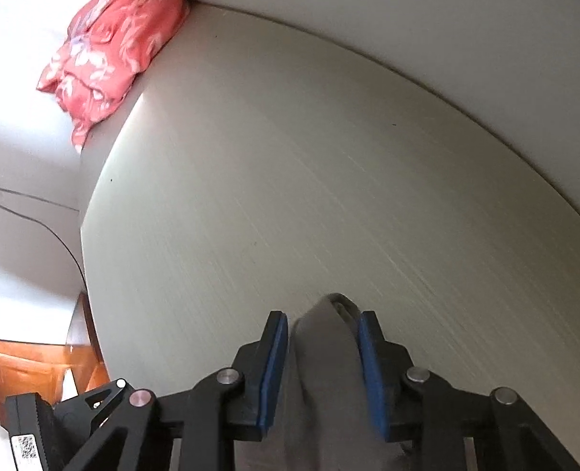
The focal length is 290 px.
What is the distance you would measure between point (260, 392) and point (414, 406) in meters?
0.043

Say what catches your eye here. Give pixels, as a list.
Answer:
- pants [321,399]
- cable [16,213]
- red floral garment [111,41]

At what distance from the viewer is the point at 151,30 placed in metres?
0.503

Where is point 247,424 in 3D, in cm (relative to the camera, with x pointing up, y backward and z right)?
(-4.8, -6.3, -1.2)

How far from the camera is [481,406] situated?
58mm

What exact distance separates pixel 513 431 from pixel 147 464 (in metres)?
0.090

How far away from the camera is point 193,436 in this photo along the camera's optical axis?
0.055 meters

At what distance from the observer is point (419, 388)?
0.222 feet

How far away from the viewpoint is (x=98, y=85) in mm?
554

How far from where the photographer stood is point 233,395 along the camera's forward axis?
0.073 m

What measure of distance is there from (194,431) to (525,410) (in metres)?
0.086

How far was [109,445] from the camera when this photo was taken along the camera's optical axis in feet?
0.167

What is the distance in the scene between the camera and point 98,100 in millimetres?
593

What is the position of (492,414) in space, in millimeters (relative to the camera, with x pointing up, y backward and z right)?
(-47, -52, 52)
